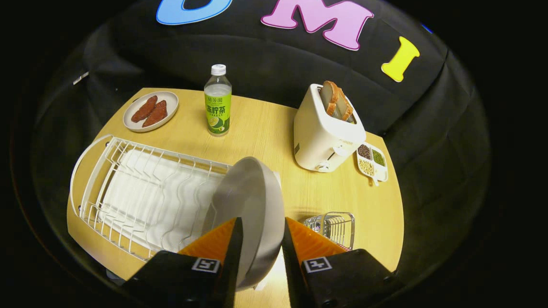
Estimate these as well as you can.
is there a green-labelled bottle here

Yes

